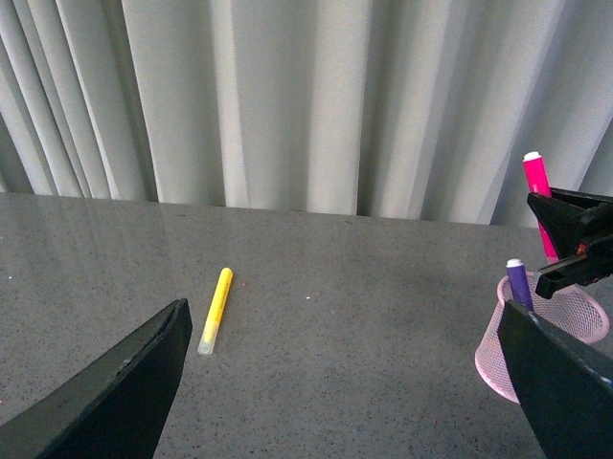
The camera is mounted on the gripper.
Question: Say whether the arm needs to shift left or right to align with the yellow marker.
Answer: Left.

Question: How far left or right should I steer the arm to line up with the pink cup? Report lengths in centimeters.
Answer: 24.4 cm right.

Question: Would the hand remain short of the yellow marker following a 60 cm forward move along its axis?
Answer: Nope.

